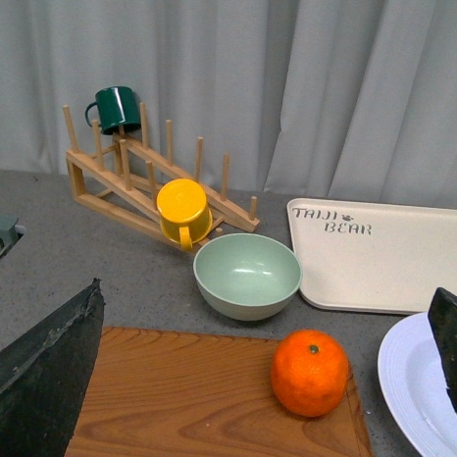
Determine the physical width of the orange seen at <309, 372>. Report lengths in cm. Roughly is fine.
Around 7 cm, I'd say.

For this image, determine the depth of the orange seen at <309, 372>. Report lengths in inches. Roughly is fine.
That's 14 in.

